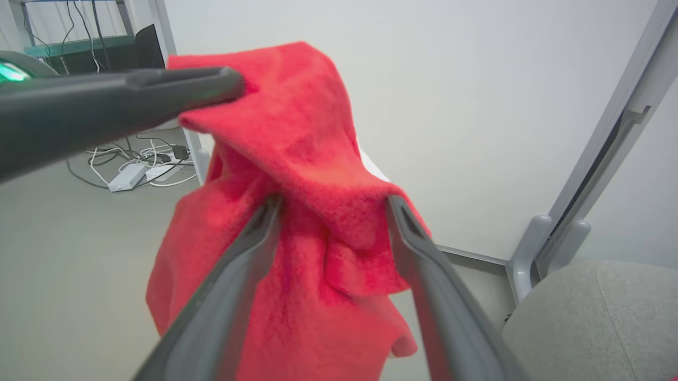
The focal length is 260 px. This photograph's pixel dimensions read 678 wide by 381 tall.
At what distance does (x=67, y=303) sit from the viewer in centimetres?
62.7

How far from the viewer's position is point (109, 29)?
1543 mm

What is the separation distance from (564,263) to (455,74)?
0.540 metres

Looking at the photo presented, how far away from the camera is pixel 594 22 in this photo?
382mm

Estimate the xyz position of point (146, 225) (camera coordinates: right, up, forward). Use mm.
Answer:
(-652, -127, 875)

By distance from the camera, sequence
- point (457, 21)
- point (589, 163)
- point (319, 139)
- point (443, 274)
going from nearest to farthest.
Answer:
point (443, 274) < point (319, 139) < point (457, 21) < point (589, 163)

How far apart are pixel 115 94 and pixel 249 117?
0.033 m

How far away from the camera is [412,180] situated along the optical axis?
0.637 m

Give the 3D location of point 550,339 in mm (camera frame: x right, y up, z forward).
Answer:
(280, -198, 321)

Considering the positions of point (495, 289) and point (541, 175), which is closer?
point (541, 175)

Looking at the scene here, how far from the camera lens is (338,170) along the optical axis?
98 mm

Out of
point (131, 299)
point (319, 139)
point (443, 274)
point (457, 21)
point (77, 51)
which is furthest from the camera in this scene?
point (77, 51)

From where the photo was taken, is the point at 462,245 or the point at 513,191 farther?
the point at 462,245

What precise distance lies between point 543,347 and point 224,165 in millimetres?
452

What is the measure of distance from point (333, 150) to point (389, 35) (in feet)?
1.612

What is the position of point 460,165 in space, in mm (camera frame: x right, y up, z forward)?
(278, 52, 577)

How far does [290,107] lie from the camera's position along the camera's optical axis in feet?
0.272

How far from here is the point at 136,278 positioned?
0.698m

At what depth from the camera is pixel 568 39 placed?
0.404 m

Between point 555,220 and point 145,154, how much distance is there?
163.2cm

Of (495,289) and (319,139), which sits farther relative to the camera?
(495,289)

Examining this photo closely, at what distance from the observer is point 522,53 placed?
1.430 feet
